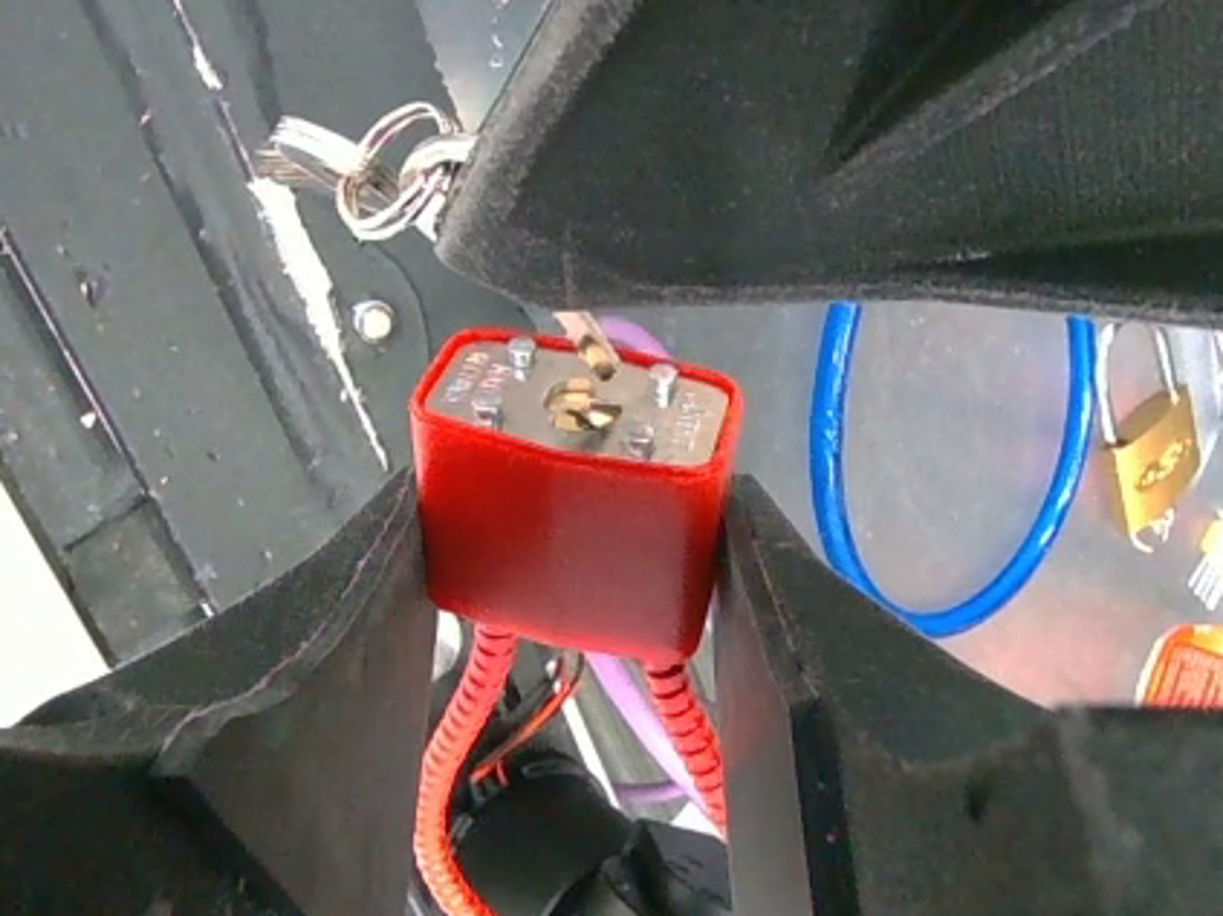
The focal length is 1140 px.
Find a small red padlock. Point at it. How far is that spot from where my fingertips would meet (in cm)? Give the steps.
Where the fingertips would meet: pixel (583, 503), depth ~ 14.9 cm
Small red padlock: pixel (571, 484), depth ~ 11.4 cm
Forward = object depth - fingertip depth = 11.4 - 14.9 = -3.5 cm
Right of the fingertips ~ 0.0 cm
Down from the fingertips ~ -0.6 cm
Straight-line distance = sqrt(forward**2 + right**2 + down**2) = sqrt((-3.5)**2 + 0.0**2 + (-0.6)**2) = 3.6 cm
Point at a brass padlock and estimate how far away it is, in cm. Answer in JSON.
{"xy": [1155, 449], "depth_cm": 56.7}
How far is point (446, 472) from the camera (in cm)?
11.8
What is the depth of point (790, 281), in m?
0.093
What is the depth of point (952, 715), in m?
0.073
